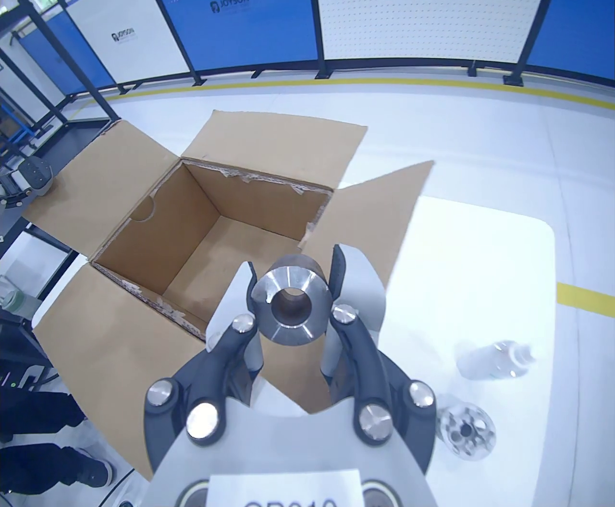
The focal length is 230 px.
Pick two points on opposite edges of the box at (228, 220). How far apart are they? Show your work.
True span ~ 49.3 cm
Opposite edges: (54, 364), (347, 123)
Span in pixels = sqrt((347 - 54)**2 + (364 - 123)**2) = 379 px
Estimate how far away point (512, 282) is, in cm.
33.9
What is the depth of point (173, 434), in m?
0.060
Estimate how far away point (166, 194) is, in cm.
41.5
